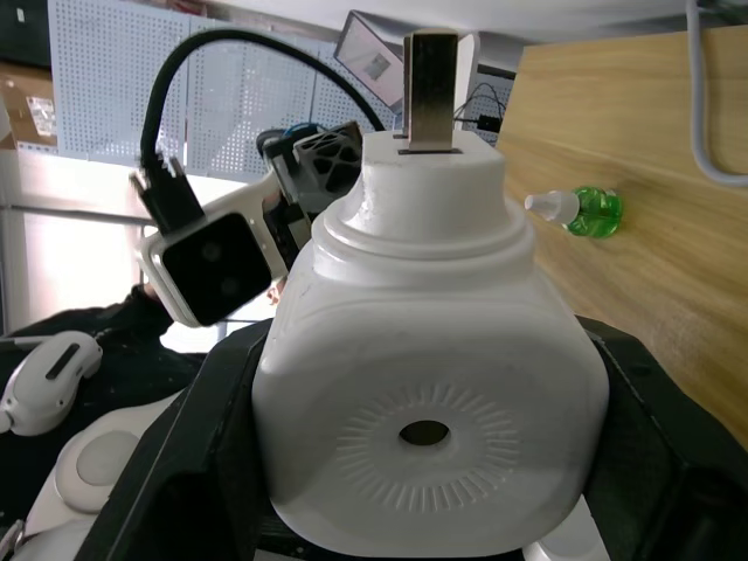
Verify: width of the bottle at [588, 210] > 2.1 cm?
Yes.
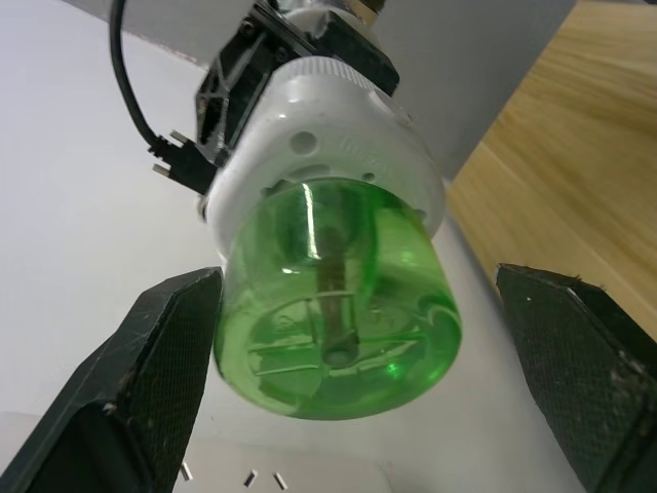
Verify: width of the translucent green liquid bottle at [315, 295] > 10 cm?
No.
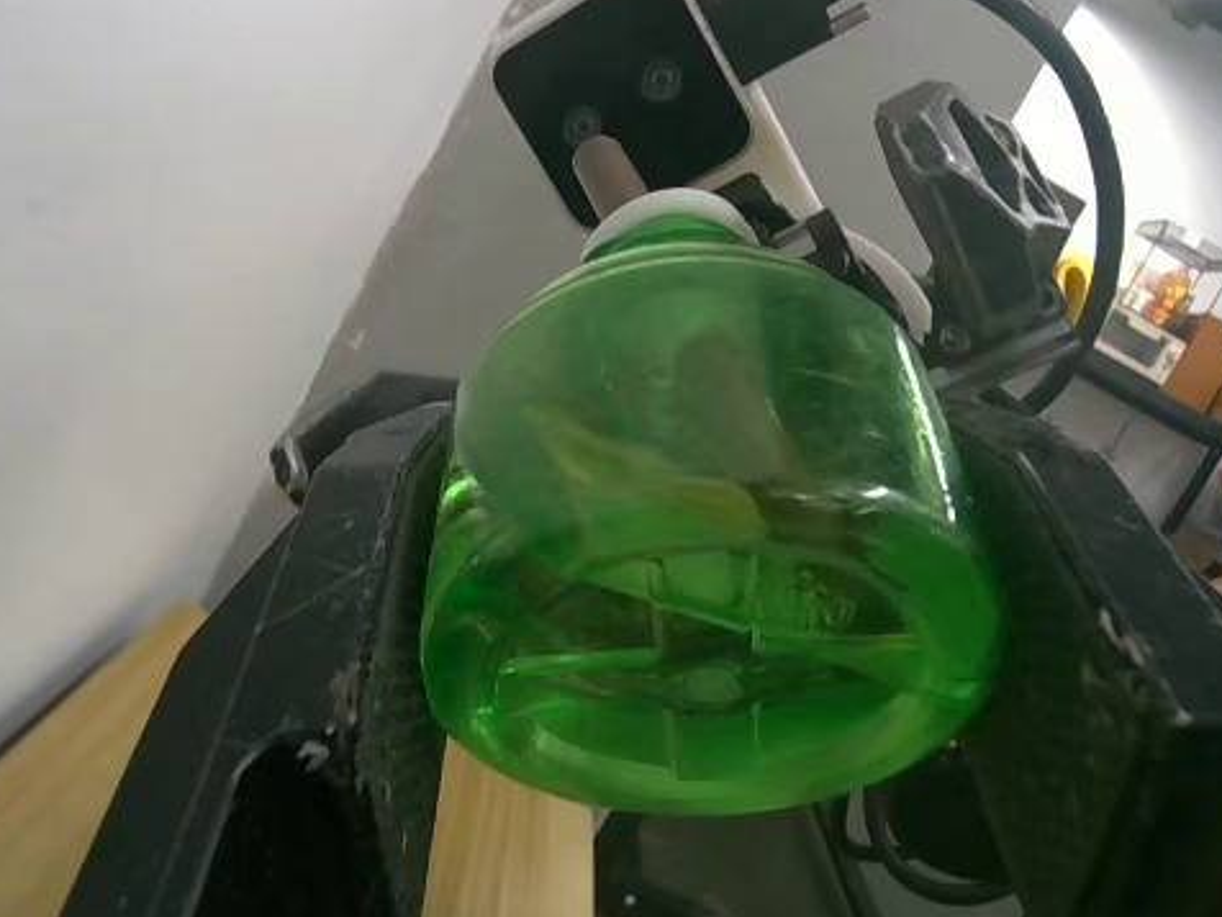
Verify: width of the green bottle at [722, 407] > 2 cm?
Yes.
